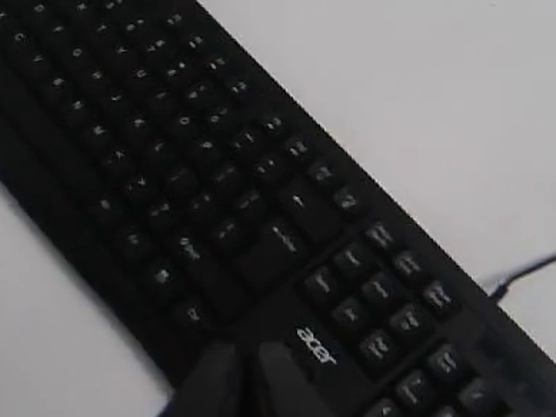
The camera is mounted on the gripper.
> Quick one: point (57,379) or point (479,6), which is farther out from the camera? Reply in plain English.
Probably point (479,6).
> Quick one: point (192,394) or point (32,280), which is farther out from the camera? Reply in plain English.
Probably point (32,280).
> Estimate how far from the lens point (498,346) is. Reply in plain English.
It's 12.8in away.
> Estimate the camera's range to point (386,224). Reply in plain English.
It's 13.6in away.
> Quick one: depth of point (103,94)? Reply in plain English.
The depth is 14.6in.
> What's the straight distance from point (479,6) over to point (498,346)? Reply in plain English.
Just about 8.6in.
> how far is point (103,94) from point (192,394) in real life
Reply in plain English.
About 11.9in apart.
